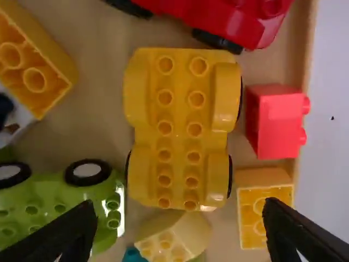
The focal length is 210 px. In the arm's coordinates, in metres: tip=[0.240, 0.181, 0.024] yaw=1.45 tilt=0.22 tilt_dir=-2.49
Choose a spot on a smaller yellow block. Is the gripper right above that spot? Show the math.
Smaller yellow block: at (248, 211)
Spot straight below the gripper: (186, 183)
Offset right in the picture ≈ 0.037 m
Offset up in the picture ≈ -0.025 m
Picture right, in the arm's axes = (cos(yaw), sin(yaw)) = (cos(1.45), sin(1.45)) = (0.121, 0.993)
Picture up, in the arm's axes = (-sin(yaw), cos(yaw)) = (-0.993, 0.121)
Move = offset right · picture right + offset up · picture up = 0.037 · (0.121, 0.993) + (-0.025) · (-0.993, 0.121) = (0.029, 0.034) m
Target = tip + move = (0.240, 0.181) + (0.029, 0.034) = (0.269, 0.215) m
Length of the move = √(0.029² + 0.034²) = 0.045 m
Lined up (within 0.02 m)? 0.045 ≥ 0.02, so no
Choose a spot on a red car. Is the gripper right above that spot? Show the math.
Red car: at (240, 18)
Spot straight below the gripper: (186, 183)
Offset right in the picture ≈ 0.021 m
Offset up in the picture ≈ 0.080 m
Picture right, in the arm's axes = (cos(yaw), sin(yaw)) = (cos(1.45), sin(1.45)) = (0.121, 0.993)
Picture up, in the arm's axes = (-sin(yaw), cos(yaw)) = (-0.993, 0.121)
Move = offset right · picture right + offset up · picture up = 0.021 · (0.121, 0.993) + 0.080 · (-0.993, 0.121) = (-0.077, 0.031) m
Target = tip + move = (0.240, 0.181) + (-0.077, 0.031) = (0.163, 0.212) m
Length of the move = √((-0.077)² + 0.031²) = 0.083 m
Lined up (within 0.02 m)? 0.083 ≥ 0.02, so no
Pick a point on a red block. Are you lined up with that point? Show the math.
Red block: at (277, 121)
Spot straight below the gripper: (186, 183)
Offset right in the picture ≈ 0.042 m
Offset up in the picture ≈ 0.036 m
Picture right, in the arm's axes = (cos(yaw), sin(yaw)) = (cos(1.45), sin(1.45)) = (0.121, 0.993)
Picture up, in the arm's axes = (-sin(yaw), cos(yaw)) = (-0.993, 0.121)
Move = offset right · picture right + offset up · picture up = 0.042 · (0.121, 0.993) + 0.036 · (-0.993, 0.121) = (-0.031, 0.046) m
Target = tip + move = (0.240, 0.181) + (-0.031, 0.046) = (0.209, 0.227) m
Length of the move = √((-0.031)² + 0.046²) = 0.055 m
Lined up (within 0.02 m)? 0.055 ≥ 0.02, so no
